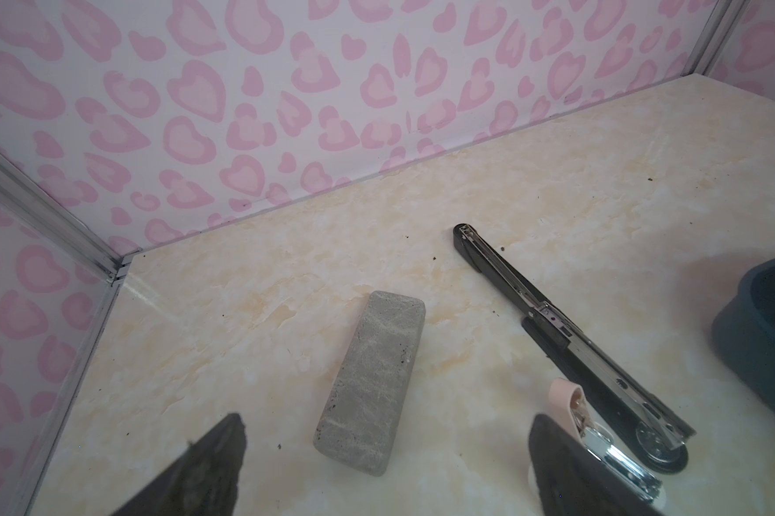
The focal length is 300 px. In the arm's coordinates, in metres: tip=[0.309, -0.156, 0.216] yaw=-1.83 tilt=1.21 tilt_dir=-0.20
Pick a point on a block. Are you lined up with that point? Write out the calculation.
Block: at (374, 378)
Going straight down, the gripper lands at: (419, 503)
Offset right in the image ≈ -0.033 m
Offset up in the image ≈ 0.088 m
Image right, in the arm's axes = (cos(yaw), sin(yaw)) = (cos(-1.83), sin(-1.83)) = (-0.256, -0.967)
Image up, in the arm's axes = (-sin(yaw), cos(yaw)) = (0.967, -0.256)
Move = offset right × image right + offset up × image up = -0.033 × (-0.256, -0.967) + 0.088 × (0.967, -0.256) = (0.094, 0.009) m
Goal = tip + move = (0.309, -0.156) + (0.094, 0.009) = (0.403, -0.147) m
Distance to move = √(0.094² + 0.009²) = 0.094 m
Lined up (within 0.02 m)? 0.094 ≥ 0.02, so no
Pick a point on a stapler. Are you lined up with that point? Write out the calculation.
Stapler: at (566, 346)
Going straight down, the gripper lands at: (419, 503)
Offset right in the image ≈ 0.153 m
Offset up in the image ≈ 0.106 m
Image right, in the arm's axes = (cos(yaw), sin(yaw)) = (cos(-1.83), sin(-1.83)) = (-0.256, -0.967)
Image up, in the arm's axes = (-sin(yaw), cos(yaw)) = (0.967, -0.256)
Move = offset right × image right + offset up × image up = 0.153 × (-0.256, -0.967) + 0.106 × (0.967, -0.256) = (0.063, -0.175) m
Goal = tip + move = (0.309, -0.156) + (0.063, -0.175) = (0.372, -0.331) m
Distance to move = √(0.063² + (-0.175)²) = 0.186 m
Lined up (within 0.02 m)? 0.186 ≥ 0.02, so no
